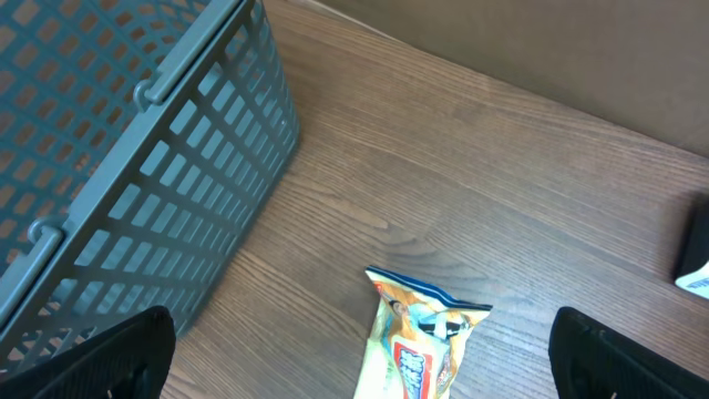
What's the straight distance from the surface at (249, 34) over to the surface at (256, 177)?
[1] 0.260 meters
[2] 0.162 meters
2
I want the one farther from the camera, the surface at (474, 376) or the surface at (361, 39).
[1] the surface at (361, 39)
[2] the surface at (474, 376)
1
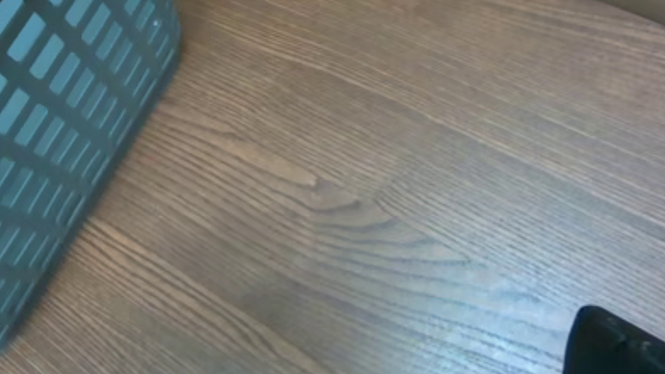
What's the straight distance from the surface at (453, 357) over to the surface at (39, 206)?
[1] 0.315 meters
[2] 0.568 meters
1
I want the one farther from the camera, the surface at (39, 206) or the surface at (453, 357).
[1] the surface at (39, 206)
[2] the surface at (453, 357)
2
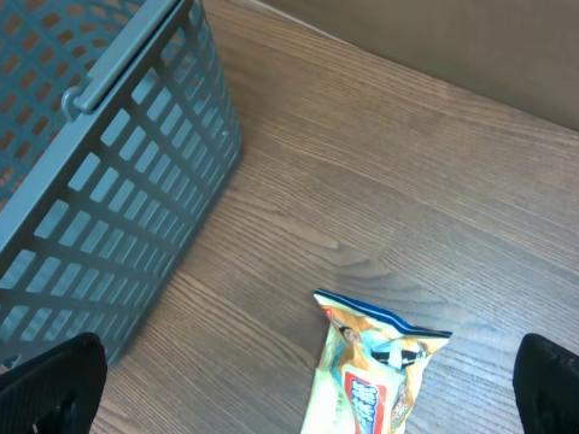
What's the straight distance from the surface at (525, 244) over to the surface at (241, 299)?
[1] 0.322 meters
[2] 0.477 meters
1
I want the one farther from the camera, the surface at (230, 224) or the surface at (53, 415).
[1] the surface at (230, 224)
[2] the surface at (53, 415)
1
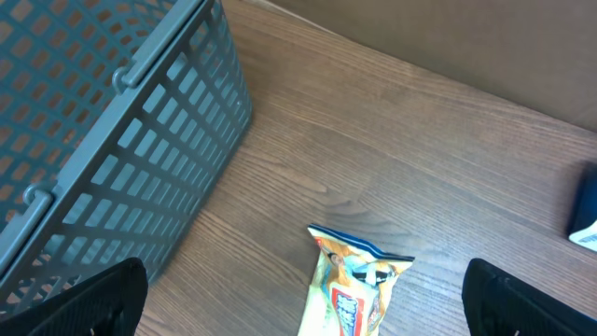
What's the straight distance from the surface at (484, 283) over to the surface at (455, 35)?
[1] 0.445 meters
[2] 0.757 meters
1
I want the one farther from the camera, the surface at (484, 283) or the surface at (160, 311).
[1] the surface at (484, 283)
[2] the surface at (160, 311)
2
